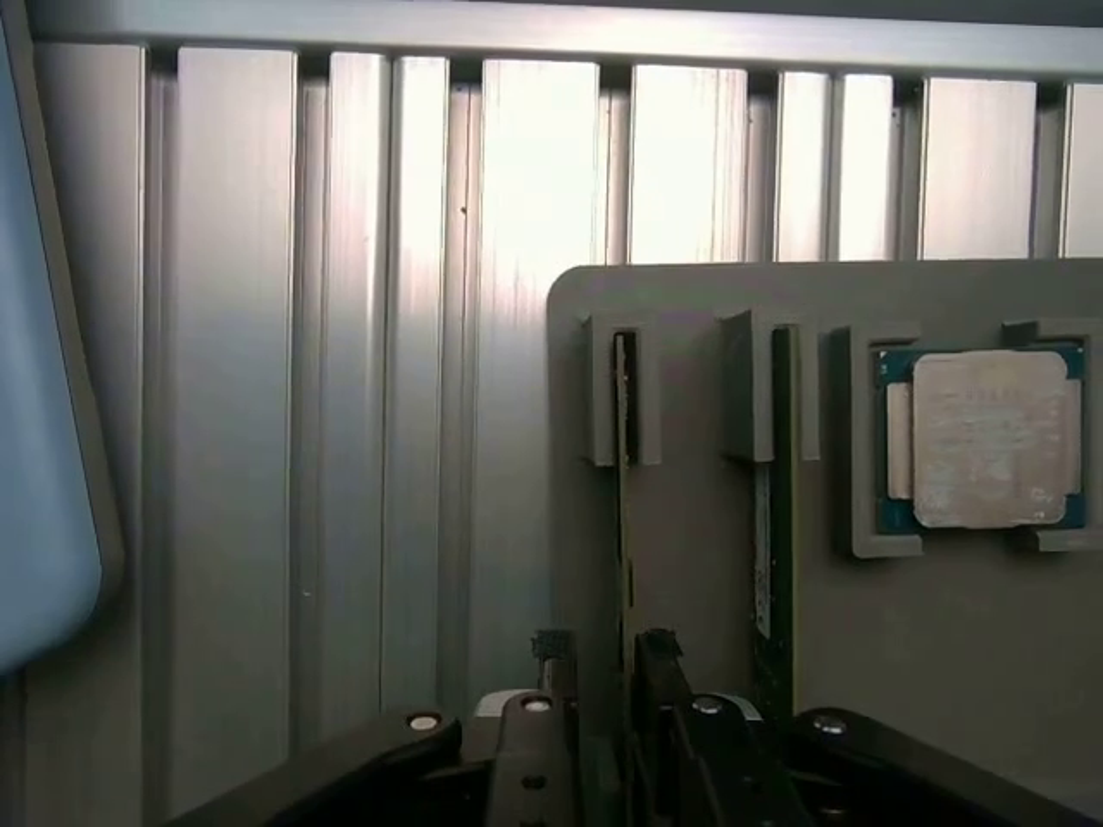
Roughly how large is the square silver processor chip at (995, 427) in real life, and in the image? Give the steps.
True size ≈ 4.3 cm
Edges: (995, 352), (995, 528)
Size in pixels = 528 - 352 = 176 px
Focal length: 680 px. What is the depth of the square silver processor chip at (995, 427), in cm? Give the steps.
Distance from the camera = focal length · true size / size in pixels = 680 · 4.3 / 176 = 16.6 cm
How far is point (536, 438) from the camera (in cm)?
18.0
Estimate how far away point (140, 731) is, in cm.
18.0
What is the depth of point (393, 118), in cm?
18.0
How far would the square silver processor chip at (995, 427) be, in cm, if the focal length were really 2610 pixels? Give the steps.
Distance from the camera = focal length · true size / size in pixels = 2610 · 4.3 / 176 = 63.8 cm
